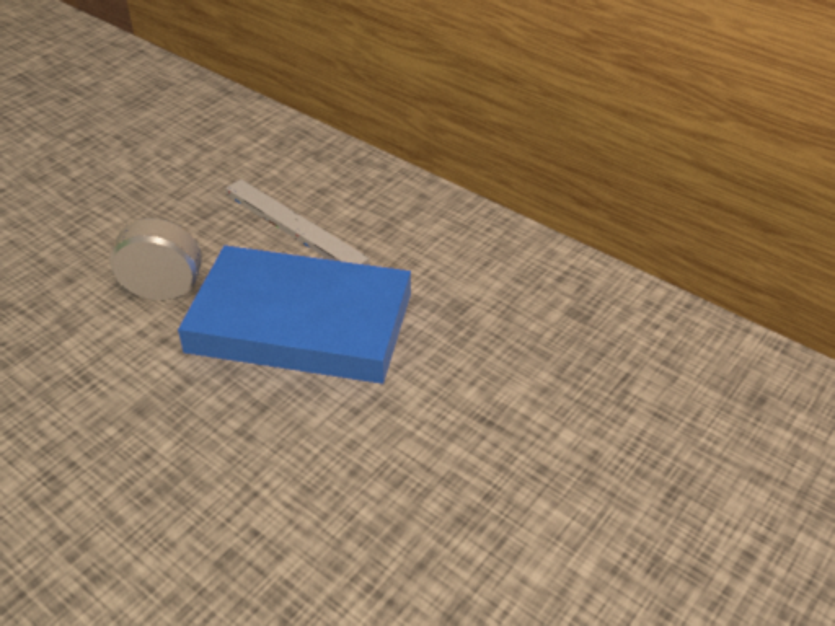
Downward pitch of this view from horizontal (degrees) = 44
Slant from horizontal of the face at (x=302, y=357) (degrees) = 90
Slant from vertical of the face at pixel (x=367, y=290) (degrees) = 90
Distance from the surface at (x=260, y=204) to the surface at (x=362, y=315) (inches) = 9.4
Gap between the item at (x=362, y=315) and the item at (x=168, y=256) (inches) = 0.4
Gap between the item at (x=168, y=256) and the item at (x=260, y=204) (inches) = 4.5
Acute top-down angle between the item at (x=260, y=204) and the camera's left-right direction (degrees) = 42
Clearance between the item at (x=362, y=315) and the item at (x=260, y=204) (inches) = 0.6
